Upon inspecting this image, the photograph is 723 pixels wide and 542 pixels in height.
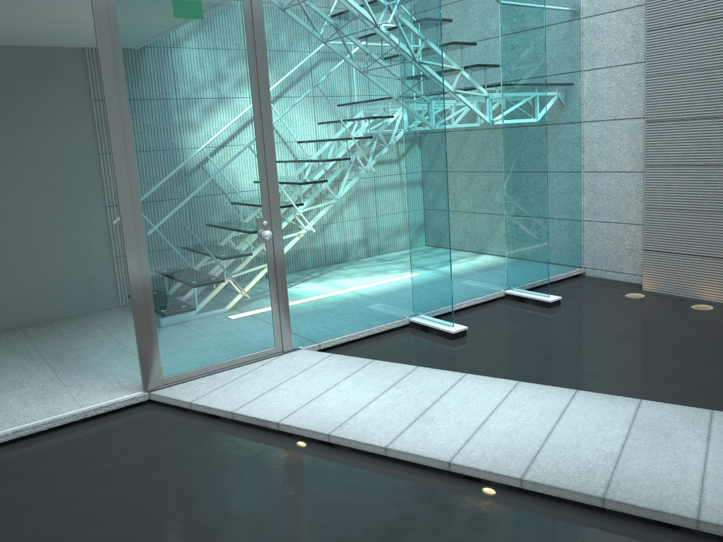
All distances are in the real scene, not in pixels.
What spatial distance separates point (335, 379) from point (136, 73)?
5.86 ft

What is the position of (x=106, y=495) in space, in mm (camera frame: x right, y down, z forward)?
(-957, 924, 2353)

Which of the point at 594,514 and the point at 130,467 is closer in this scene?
the point at 594,514

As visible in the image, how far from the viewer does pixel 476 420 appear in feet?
8.63

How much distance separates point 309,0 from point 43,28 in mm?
1733

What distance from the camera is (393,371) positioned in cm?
324

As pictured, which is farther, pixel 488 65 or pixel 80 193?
pixel 80 193

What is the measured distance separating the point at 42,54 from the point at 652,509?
4.66 metres

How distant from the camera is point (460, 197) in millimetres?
4365

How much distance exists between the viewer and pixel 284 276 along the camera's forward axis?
359cm

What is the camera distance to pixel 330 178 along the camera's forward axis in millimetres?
3709

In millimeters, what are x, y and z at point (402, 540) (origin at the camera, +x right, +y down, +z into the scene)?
(128, 919, 1977)

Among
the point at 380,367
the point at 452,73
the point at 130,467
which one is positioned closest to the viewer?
the point at 130,467

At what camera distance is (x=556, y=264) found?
508 centimetres

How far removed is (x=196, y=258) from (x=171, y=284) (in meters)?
0.18

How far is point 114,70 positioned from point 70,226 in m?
2.18

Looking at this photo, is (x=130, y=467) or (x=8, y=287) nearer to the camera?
(x=130, y=467)

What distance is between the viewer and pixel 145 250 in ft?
10.2

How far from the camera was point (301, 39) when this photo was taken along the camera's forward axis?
3505 millimetres

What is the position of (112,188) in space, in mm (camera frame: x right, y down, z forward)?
(-1938, -472, 4874)

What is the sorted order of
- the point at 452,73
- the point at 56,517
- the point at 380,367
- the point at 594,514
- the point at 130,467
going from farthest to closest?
the point at 452,73, the point at 380,367, the point at 130,467, the point at 56,517, the point at 594,514

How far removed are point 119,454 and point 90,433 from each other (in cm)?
32

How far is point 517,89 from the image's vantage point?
4.39 metres
